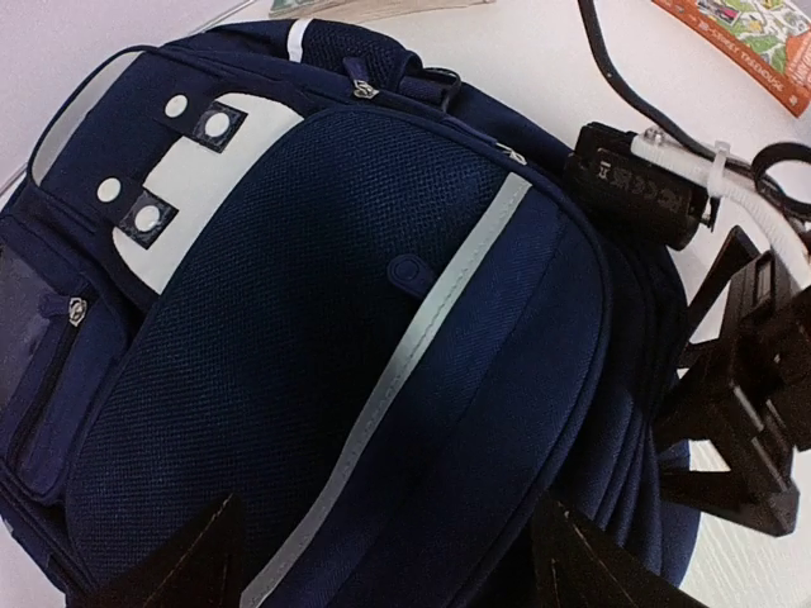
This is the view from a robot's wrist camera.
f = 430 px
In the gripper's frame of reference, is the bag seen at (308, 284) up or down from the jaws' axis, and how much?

up by 2.8 centimetres

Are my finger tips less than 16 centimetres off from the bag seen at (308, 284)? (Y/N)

Y

